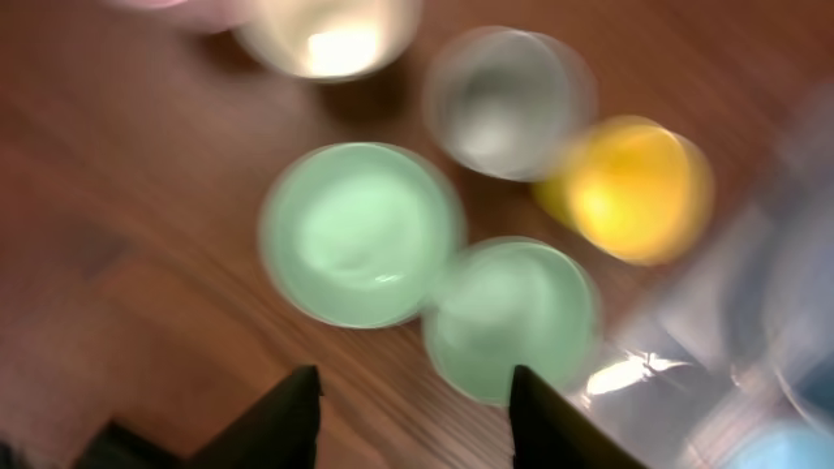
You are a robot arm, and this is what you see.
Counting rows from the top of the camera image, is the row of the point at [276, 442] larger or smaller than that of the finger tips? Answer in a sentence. The row number is larger for the point at [276, 442].
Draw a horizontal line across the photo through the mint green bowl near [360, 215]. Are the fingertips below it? Yes.
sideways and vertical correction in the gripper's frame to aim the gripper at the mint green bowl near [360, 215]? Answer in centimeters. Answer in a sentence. The in-plane displacement from the gripper axis to the mint green bowl near [360, 215] amounts to 4.2 cm left and 5.1 cm down.
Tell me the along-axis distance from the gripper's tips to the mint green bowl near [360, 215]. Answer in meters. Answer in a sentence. Counting only the direction the gripper points, the mint green bowl near [360, 215] is ahead of the jaw tips by 0.215 m.
